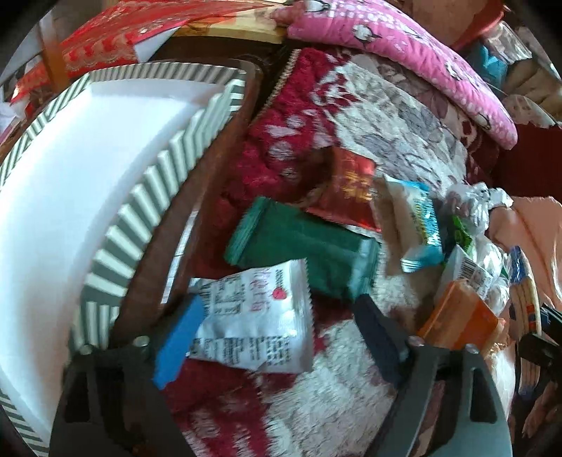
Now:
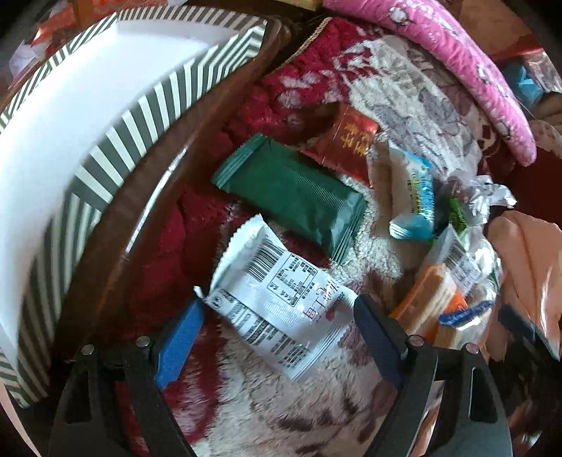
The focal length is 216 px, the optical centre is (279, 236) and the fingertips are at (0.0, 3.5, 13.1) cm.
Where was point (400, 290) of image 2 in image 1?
[422, 315]
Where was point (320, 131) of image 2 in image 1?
[318, 181]
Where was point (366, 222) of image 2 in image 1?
[379, 265]
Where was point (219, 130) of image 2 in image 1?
[219, 197]
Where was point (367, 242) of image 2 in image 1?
[383, 284]
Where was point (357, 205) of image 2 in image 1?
[371, 253]
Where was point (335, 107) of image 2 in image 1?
[330, 154]
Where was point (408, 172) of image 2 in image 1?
[410, 204]
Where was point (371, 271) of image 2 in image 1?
[392, 309]
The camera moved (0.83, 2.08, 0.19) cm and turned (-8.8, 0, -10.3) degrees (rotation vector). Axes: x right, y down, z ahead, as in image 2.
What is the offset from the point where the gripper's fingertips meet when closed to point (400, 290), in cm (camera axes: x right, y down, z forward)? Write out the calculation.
Match in image 1: (422, 315)
Lens distortion: too large to triangulate
Depth ≈ 13.9 cm
Right of the camera ≈ 9.0 cm
Down from the camera ≈ 4.0 cm
Offset = (right, down, depth) - fingertips = (9.0, 4.0, 13.9) - (0.0, 3.5, 13.1) = (9.0, 0.5, 0.8) cm
Between the fingers? no
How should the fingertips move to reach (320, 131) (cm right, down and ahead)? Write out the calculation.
Match in image 1: (318, 181)
Lens distortion: too large to triangulate
Depth ≈ 15.4 cm
Right of the camera ≈ 3.2 cm
Down from the camera ≈ -8.3 cm
Offset = (right, down, depth) - fingertips = (3.2, -8.3, 15.4) - (0.0, 3.5, 13.1) = (3.2, -11.8, 2.3) cm
Between the fingers? no
